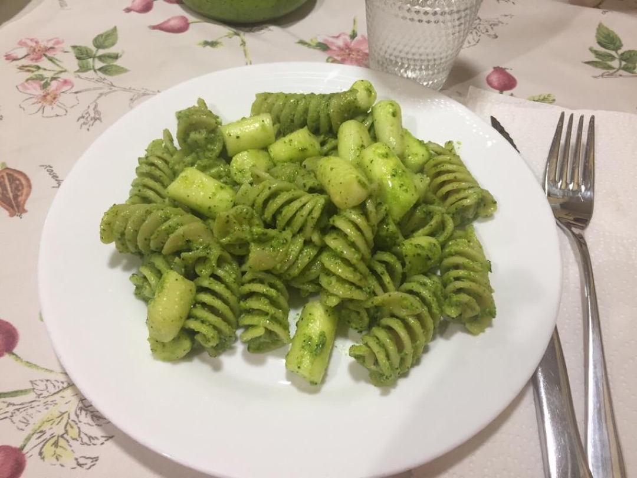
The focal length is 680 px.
Q: Please tell me the depth of the fork tine near column 554, row 156 as seen from the camera.
A: About 14.3 inches.
Q: From where this photo was taken, how far away is the spot at pixel column 33, row 350?
A: About 12.6 inches.
Q: Check: the spot at pixel column 591, row 318 nearer than 23 inches to camera? True or false?
A: True.
Q: Camera-to-spot at pixel column 204, row 357 range?
A: About 11.4 inches.
Q: depth from camera for the spot at pixel column 298, row 268
A: About 11.5 inches.
